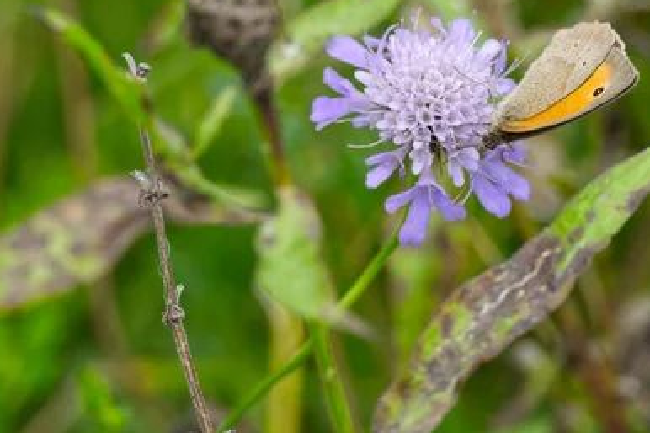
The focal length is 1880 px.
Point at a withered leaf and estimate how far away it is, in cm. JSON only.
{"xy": [69, 245], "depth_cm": 28.3}
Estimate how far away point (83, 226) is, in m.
0.28
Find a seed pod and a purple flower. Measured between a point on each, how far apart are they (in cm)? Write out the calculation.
Seed pod: at (229, 7), depth ≈ 26.1 cm
Purple flower: at (428, 118), depth ≈ 23.2 cm
Difference across the image ≈ 3.2 cm
Depth difference = 26.1 − 23.2 = 2.9 cm
Straight-line distance = √(difference across the image² + depth difference²) = √(3.2² + 2.9²) = 4.3 cm
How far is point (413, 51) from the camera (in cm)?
23.7
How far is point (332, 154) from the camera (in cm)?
35.1
